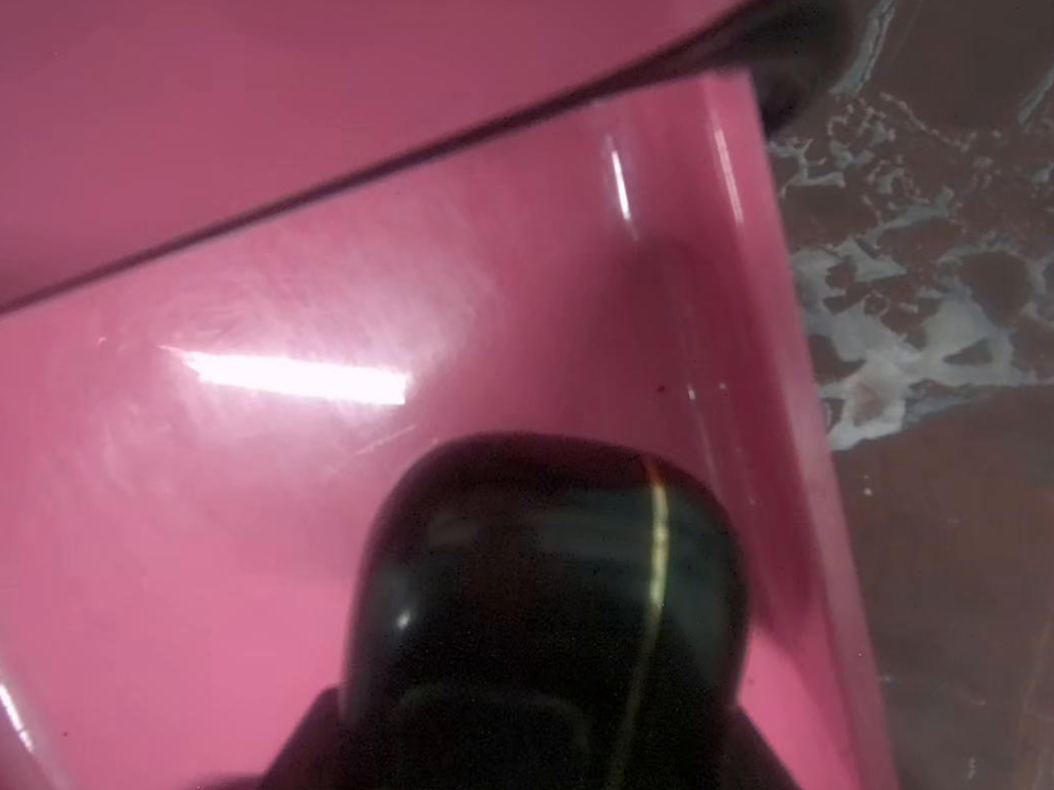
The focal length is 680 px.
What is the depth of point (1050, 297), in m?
0.166
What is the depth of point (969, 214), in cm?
16.8
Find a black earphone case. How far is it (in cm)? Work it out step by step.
Pixel: (552, 626)
Endpoints: (345, 672), (726, 717)
Size in pixels = sqrt((726 - 345)^2 + (717 - 672)^2) = 384 px
Physical size: about 4.0 cm
Distance from the camera = focal length * physical size / size in pixels = 680 * 4.0 / 384 = 7.1 cm
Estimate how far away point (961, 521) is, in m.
0.168
